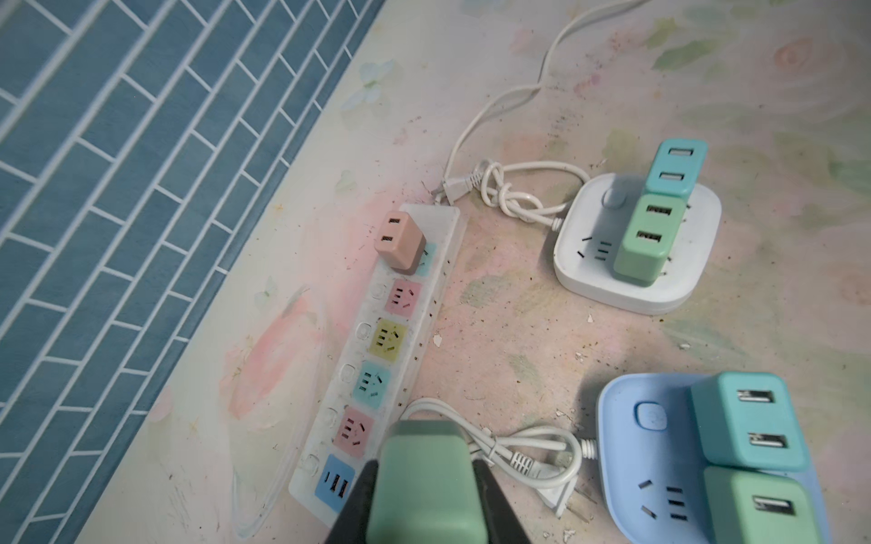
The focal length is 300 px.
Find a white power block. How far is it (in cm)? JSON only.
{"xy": [588, 268], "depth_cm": 24.6}
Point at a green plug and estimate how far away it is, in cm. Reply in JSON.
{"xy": [427, 499], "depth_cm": 6.8}
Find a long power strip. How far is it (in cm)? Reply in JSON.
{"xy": [445, 245], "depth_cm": 31.1}
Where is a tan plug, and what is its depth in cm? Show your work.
Location: (400, 241)
Opposite edges: (377, 233), (423, 249)
Size in the image = √((423 − 377)² + (249 − 233)²) = 49 px
True size ≈ 4.7 cm
Depth = focal length × true size ÷ size in the image = 300 × 4.7 ÷ 49 = 28.8 cm
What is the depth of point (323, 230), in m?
0.449
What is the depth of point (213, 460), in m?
0.385
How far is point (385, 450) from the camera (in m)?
0.087
